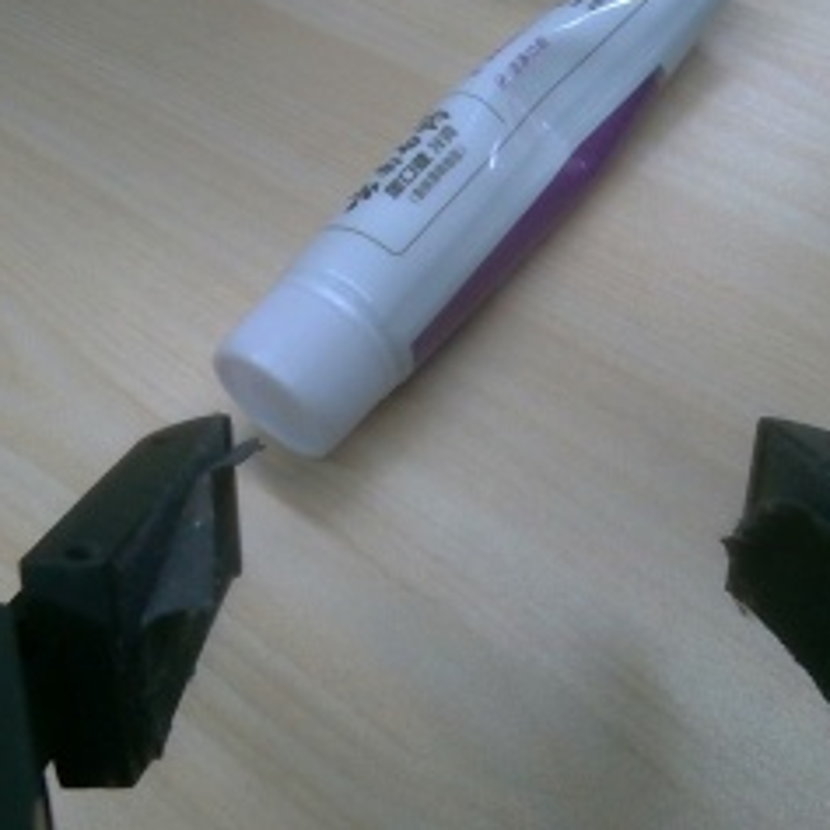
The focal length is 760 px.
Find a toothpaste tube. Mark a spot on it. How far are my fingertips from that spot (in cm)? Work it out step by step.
Where the fingertips would meet: at (479, 453), depth ≈ 11.2 cm
Toothpaste tube: at (485, 183), depth ≈ 14.7 cm
Ahead = object depth - fingertip depth = 14.7 - 11.2 = 3.5 cm
Right of the fingertips ≈ 0.4 cm
Down from the fingertips ≈ -5.0 cm
Distance = √(ahead² + right² + down²) = √(3.5² + 0.4² + (-5.0)²) = 6.1 cm
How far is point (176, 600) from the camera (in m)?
0.074
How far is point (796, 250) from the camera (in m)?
0.173
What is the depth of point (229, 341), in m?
0.129
